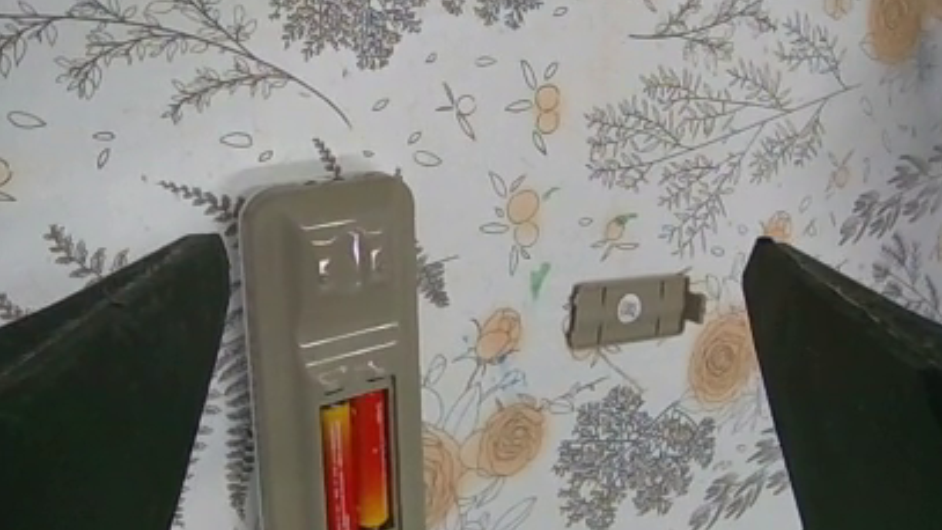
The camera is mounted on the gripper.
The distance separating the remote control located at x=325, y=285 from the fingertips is 4.0 inches.
